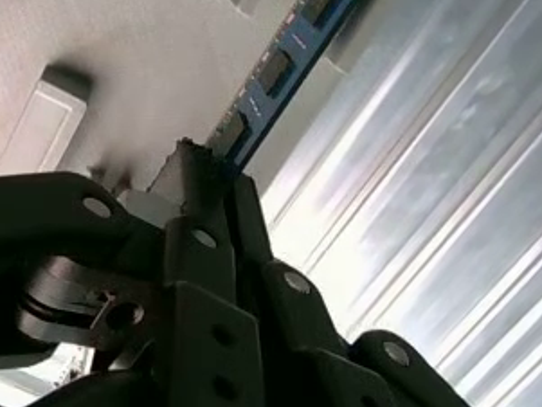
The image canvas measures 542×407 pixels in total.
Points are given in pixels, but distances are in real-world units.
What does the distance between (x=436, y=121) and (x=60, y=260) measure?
0.190 meters

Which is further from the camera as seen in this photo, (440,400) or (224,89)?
(224,89)

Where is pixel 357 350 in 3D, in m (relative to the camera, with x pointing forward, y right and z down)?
(0.125, 0.015, 0.025)

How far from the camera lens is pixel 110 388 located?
0.084 m

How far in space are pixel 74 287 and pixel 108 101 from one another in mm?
138

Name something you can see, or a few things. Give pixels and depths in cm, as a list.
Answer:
- thin blue-green stick (298,40): 16.1 cm

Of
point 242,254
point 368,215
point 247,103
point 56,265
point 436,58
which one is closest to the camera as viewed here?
point 56,265

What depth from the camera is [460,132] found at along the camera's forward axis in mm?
275

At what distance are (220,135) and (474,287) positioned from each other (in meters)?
0.174

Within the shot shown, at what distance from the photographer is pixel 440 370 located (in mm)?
324

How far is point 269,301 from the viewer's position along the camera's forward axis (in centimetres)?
12.2

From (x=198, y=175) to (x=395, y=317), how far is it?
175 millimetres

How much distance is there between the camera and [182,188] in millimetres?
146

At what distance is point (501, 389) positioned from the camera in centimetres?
33.5

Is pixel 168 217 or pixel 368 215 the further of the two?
pixel 368 215

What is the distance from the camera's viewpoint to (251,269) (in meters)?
0.135

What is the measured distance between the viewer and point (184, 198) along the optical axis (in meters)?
0.143

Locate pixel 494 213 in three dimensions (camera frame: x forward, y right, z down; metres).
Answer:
(0.293, 0.085, 0.004)
